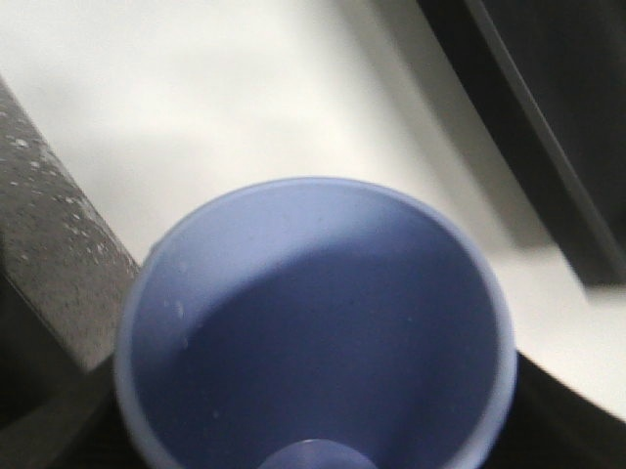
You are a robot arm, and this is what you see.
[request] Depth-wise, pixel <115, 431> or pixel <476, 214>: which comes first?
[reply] pixel <115, 431>
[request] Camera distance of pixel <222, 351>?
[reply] 9.5 cm
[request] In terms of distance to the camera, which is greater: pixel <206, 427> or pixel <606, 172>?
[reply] pixel <606, 172>
